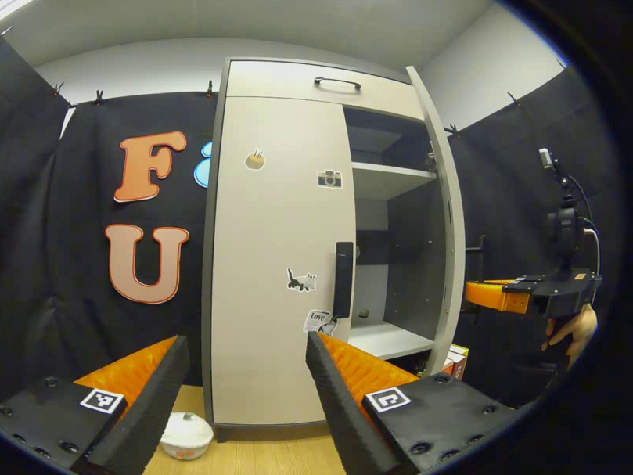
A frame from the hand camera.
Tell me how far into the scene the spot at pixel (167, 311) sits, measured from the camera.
75 centimetres or so.
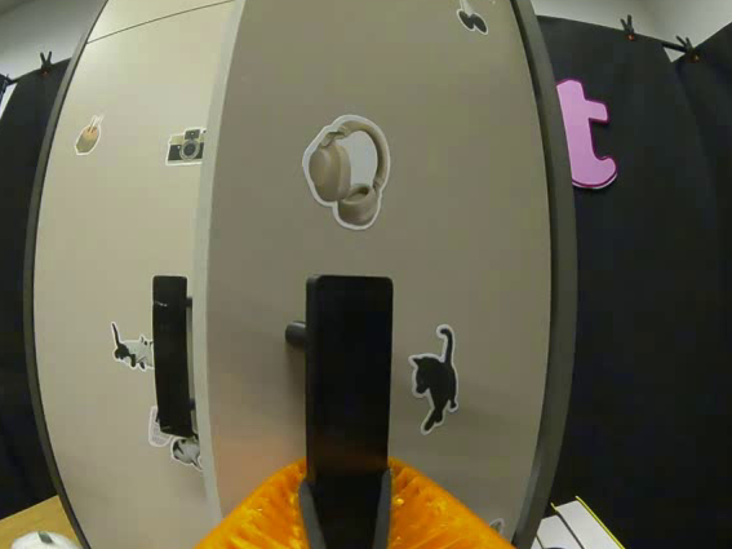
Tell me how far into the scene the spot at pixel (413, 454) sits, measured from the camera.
19 centimetres or so.
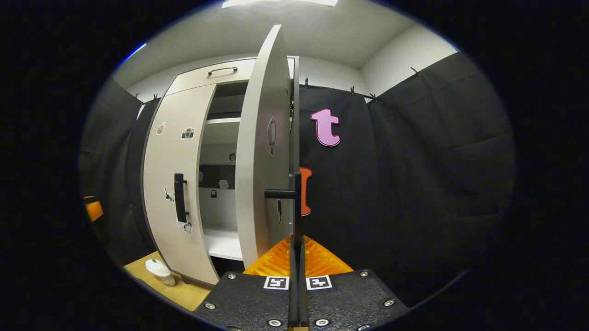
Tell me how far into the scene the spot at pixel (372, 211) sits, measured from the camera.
91 centimetres or so.
